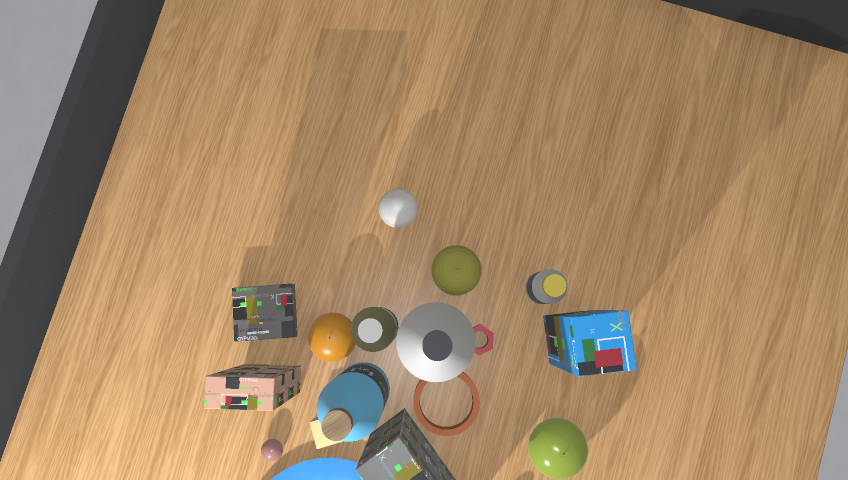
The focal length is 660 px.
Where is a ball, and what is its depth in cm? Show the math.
Position in the image: (398, 208)
Edge pixels: (379, 208), (417, 208)
Size in pixels = 417 − 379 = 38 px
Physical size ≈ 5.4 cm
Distance from the camera = focal length × physical size ÷ size in pixels = 660 × 5.4 ÷ 38 = 93.8 cm
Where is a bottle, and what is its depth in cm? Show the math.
Position in the image: (435, 342)
Edge pixels: (396, 342), (475, 342)
Size in pixels = 475 − 396 = 79 px
Physical size ≈ 8.6 cm
Distance from the camera = focal length × physical size ÷ size in pixels = 660 × 8.6 ÷ 79 = 71.8 cm
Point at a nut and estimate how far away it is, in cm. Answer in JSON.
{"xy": [489, 339], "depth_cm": 94.6}
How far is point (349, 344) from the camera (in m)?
0.91
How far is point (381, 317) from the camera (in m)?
0.84
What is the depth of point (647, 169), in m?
0.99
